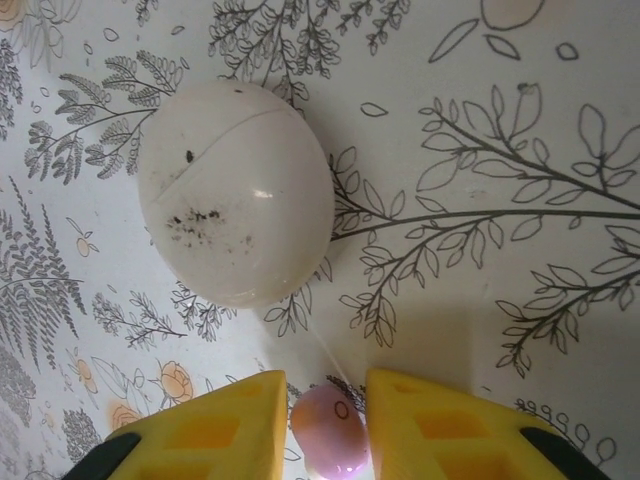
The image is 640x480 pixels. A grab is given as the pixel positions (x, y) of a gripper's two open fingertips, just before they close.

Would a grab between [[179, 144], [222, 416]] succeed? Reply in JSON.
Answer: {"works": false, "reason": "finger_hits_object"}

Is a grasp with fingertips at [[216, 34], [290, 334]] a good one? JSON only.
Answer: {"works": true}

